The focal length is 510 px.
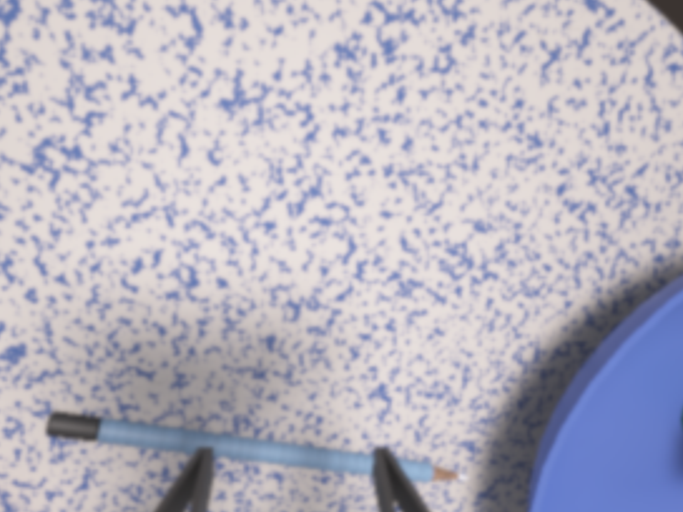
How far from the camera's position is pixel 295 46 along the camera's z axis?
0.139 metres

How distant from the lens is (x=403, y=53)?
0.481 ft

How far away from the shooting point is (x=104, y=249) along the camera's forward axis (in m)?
0.138

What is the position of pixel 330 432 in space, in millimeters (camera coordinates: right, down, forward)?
(-4, 63, 171)

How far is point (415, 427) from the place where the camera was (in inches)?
7.09

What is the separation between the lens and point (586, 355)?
0.626 ft

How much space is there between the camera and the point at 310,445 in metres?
0.170

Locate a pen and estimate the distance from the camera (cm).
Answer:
(229, 445), 15.5 cm

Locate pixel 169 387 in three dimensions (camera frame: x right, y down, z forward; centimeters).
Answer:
(-5.4, 4.2, 15.2)

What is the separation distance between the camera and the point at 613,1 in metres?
0.158

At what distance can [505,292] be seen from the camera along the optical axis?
6.87 inches
